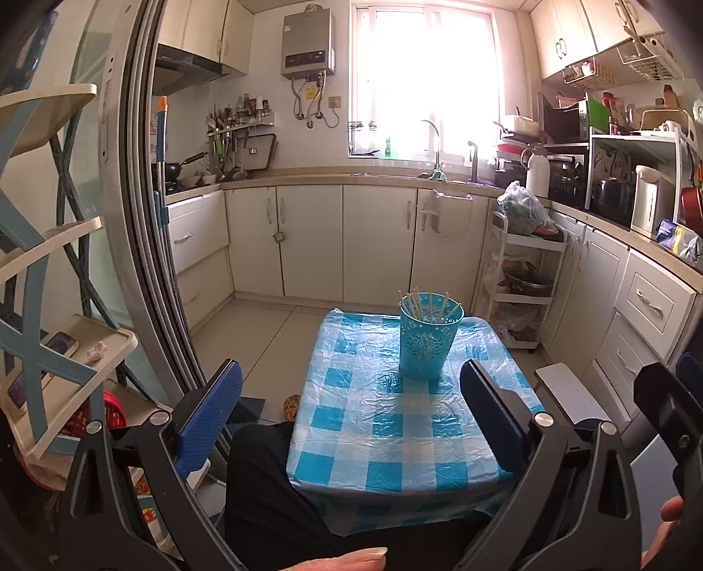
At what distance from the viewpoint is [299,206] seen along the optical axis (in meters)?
1.359

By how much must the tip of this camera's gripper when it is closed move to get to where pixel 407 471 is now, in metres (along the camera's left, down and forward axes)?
(-0.093, 0.260, 0.216)

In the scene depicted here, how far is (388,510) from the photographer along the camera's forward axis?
0.337 m

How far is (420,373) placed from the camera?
0.537m

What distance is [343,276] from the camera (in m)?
1.490

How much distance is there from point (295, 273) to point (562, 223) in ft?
4.792

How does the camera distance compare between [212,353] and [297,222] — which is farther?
[297,222]

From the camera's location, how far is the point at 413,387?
0.528 metres

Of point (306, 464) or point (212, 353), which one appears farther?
point (212, 353)

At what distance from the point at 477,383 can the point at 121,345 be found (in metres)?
0.384

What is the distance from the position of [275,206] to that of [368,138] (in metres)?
0.835

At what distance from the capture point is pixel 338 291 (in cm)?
154.0

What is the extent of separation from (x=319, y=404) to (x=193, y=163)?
2.004 meters

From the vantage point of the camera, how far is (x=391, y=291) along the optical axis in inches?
58.01

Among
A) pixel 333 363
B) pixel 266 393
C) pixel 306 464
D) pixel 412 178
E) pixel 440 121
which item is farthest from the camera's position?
pixel 440 121

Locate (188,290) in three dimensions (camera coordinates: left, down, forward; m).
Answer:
(0.829, 0.028, 1.216)

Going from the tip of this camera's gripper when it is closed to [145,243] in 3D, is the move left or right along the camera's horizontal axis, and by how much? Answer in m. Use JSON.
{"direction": "left", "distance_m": 0.318}

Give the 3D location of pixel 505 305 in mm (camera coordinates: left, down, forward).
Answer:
(-789, 103, 1200)

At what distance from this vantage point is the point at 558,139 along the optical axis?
1097mm

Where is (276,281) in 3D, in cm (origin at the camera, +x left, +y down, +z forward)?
(44.1, -2.6, 158.7)

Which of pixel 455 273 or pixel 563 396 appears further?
pixel 455 273

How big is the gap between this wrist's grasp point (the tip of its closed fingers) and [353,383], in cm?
44.8

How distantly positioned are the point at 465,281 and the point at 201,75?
1975 mm

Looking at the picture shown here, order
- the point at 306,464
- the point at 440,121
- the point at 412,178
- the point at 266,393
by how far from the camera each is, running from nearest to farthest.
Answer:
1. the point at 306,464
2. the point at 266,393
3. the point at 412,178
4. the point at 440,121

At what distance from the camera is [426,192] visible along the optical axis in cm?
120.7

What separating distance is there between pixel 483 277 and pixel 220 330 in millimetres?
1426

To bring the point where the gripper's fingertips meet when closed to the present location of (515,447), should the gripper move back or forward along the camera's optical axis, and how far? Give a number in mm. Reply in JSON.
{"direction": "back", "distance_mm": 70}
